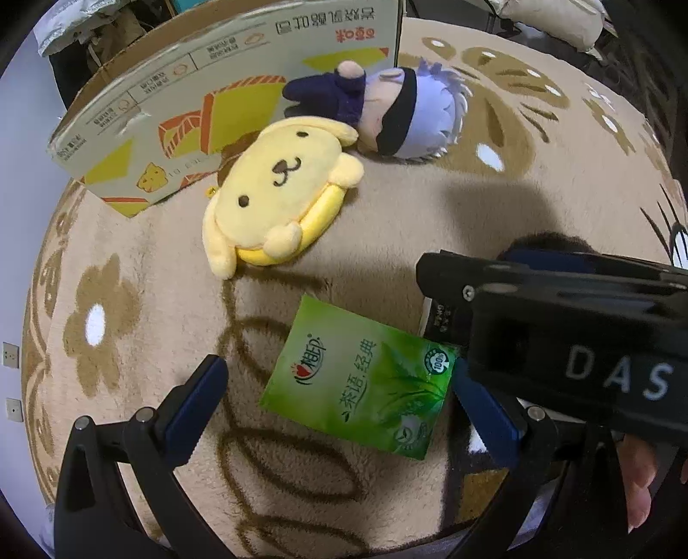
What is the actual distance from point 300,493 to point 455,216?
188mm

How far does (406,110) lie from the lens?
121 millimetres

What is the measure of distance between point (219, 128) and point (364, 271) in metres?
0.130

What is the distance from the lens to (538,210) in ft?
0.494

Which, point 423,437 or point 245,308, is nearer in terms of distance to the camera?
point 423,437

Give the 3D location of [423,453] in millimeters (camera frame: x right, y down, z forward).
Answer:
(35, 72, 89)

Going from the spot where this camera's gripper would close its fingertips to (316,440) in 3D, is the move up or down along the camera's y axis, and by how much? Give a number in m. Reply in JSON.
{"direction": "down", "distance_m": 0.047}

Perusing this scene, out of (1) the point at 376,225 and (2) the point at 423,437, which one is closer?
(2) the point at 423,437

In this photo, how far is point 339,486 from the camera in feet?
0.356

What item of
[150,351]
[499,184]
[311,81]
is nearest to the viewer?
[311,81]

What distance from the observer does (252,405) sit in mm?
125

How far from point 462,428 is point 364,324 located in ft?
0.275

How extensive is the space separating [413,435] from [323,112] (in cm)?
16.8

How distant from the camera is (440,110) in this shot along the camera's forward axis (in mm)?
121

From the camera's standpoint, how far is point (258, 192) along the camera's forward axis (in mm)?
119

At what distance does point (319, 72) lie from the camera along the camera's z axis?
0.125 meters

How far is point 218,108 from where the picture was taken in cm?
12.3

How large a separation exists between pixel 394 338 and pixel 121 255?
21.3cm

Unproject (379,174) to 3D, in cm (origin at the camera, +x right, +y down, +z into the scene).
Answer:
(2.6, -7.1, 16.6)

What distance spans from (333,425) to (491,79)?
360 mm

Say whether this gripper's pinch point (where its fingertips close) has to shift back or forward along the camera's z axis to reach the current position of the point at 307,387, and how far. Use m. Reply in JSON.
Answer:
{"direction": "back", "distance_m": 0.033}

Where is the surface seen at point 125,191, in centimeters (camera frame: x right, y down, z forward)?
(-16.1, -6.7, 14.1)

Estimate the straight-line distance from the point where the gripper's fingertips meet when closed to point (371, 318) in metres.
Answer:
0.023

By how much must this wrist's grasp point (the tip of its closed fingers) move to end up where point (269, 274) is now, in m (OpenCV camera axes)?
(-0.040, -0.038, 0.017)

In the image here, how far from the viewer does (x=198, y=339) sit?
138 millimetres

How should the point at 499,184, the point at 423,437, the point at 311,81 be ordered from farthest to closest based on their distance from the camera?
the point at 499,184 > the point at 311,81 > the point at 423,437
